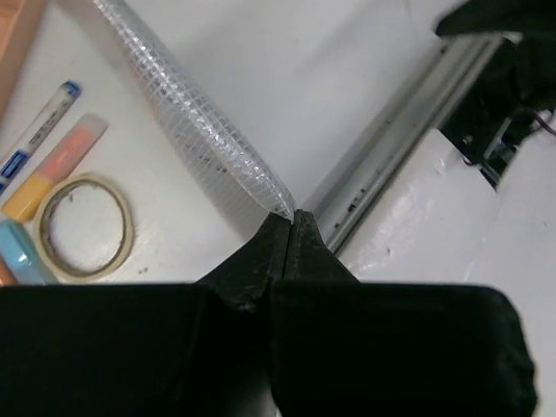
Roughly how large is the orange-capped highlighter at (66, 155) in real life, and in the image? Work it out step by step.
Real span ≈ 12.0 cm
Edge pixels: (11, 219), (99, 118)
Apparent span = √((99 - 11)² + (219 - 118)²) = 134 px
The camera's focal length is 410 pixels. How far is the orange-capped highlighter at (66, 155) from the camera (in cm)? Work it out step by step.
Depth = focal length × real span / apparent span = 410 × 12.0 / 134 = 36.7 cm
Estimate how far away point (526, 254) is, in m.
0.555
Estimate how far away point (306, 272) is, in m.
0.086
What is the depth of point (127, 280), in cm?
39.5
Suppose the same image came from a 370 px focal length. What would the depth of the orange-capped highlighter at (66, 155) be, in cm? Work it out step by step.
Depth = focal length × real span / apparent span = 370 × 12.0 / 134 = 33.1 cm
